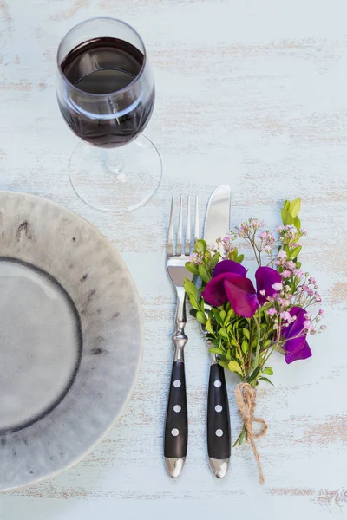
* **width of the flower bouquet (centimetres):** 9.5
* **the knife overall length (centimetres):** 20.9
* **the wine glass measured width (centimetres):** 6.1
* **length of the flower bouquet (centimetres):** 18.8
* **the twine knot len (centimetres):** 7.3
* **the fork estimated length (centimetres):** 20.0
